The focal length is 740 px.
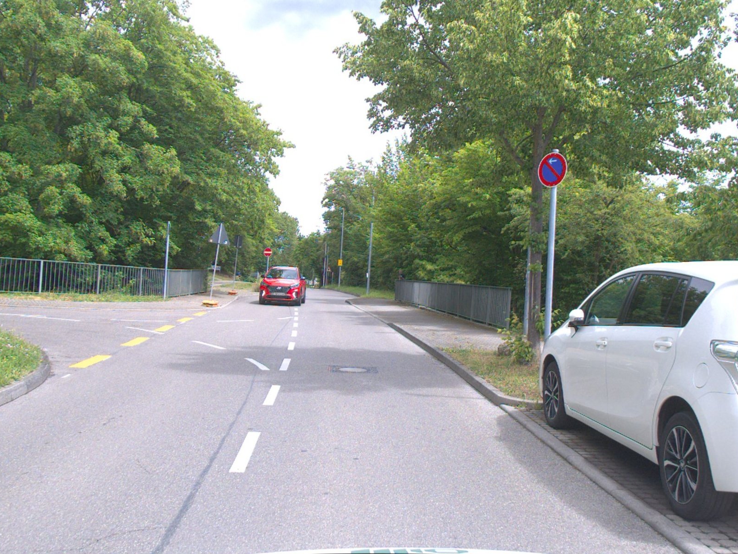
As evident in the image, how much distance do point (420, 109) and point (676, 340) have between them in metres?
8.85

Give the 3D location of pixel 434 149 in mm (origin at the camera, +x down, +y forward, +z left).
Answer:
(-2236, 13702, -1200)

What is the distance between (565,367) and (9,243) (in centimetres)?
2220

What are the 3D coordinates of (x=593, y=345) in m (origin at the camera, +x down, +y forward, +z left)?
(0.57, 6.62, -1.99)

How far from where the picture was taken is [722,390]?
14.7 feet

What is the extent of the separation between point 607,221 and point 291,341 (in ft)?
25.5

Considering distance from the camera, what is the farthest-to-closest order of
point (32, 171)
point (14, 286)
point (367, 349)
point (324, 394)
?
point (14, 286), point (32, 171), point (367, 349), point (324, 394)

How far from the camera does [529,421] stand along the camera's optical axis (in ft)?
25.7

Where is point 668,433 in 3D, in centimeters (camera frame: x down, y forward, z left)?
(104, 520, -209)

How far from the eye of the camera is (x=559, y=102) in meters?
11.3

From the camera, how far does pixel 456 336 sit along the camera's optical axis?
17248 millimetres

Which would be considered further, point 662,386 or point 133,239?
point 133,239

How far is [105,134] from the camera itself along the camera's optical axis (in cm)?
2643

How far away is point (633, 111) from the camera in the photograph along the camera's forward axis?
11190 millimetres

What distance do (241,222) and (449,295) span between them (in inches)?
438

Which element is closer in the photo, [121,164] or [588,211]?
[588,211]

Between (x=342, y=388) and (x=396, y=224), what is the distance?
1063 inches

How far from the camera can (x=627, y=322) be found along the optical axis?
6.01 meters

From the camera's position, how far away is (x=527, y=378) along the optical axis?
33.3 ft

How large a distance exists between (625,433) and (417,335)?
1126 centimetres

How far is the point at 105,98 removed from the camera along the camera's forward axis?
1113 inches

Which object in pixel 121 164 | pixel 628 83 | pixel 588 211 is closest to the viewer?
pixel 628 83

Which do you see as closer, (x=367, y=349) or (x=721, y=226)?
(x=721, y=226)
